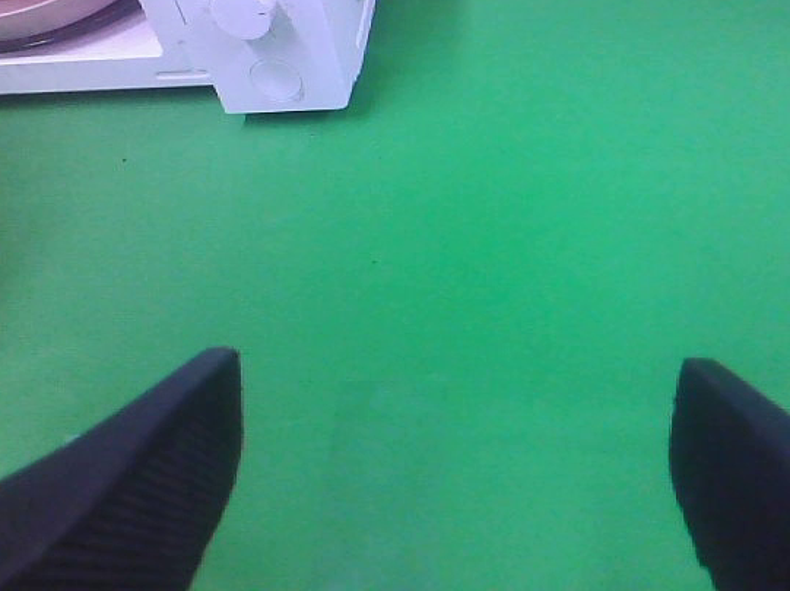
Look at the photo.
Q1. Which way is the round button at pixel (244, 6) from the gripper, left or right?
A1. left

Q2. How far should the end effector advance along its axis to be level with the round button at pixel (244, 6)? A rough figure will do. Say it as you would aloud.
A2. thirty-six centimetres

